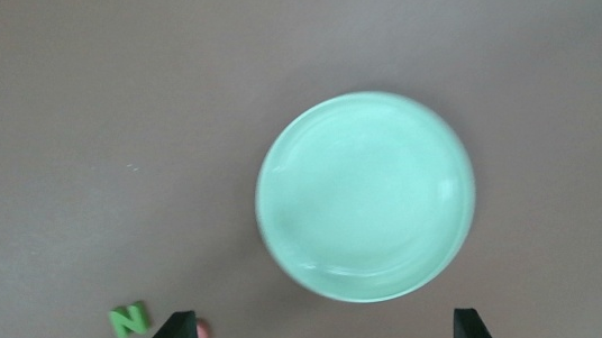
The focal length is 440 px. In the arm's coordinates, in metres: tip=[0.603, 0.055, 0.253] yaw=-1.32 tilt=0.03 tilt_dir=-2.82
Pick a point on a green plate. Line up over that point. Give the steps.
Green plate: pixel (365, 184)
Going straight down, the gripper lands at: (339, 182)
Gap right in the image ≈ 0.025 m
Gap up in the image ≈ -0.002 m
Image right, in the arm's axes = (cos(yaw), sin(yaw)) = (cos(-1.32), sin(-1.32)) = (0.248, -0.969)
Image up, in the arm's axes = (-sin(yaw), cos(yaw)) = (0.969, 0.248)
Move = gap right × image right + gap up × image up = 0.025 × (0.248, -0.969) + (-0.002) × (0.969, 0.248) = (0.004, -0.025) m
Target = tip + move = (0.603, 0.055) + (0.004, -0.025) = (0.607, 0.030) m
Length of the move = √(0.004² + (-0.025)²) = 0.025 m
Lined up before the move (within 0.02 m)? 0.025 ≥ 0.02, so no
